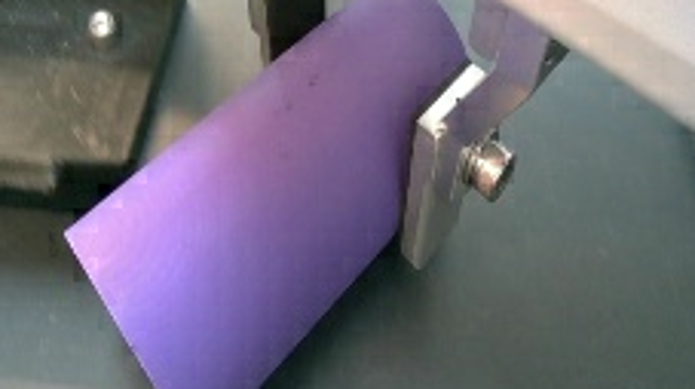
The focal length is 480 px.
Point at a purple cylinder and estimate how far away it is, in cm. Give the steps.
Position in the image: (218, 255)
Endpoints: (129, 343), (427, 98)
Span in pixels = √((427 − 129)² + (343 − 98)²) = 386 px
Real span ≈ 9.1 cm
Depth = focal length × real span ÷ span in pixels = 480 × 9.1 ÷ 386 = 11.3 cm
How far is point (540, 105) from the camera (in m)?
0.184
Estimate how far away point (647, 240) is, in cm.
15.9
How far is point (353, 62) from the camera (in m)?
0.128
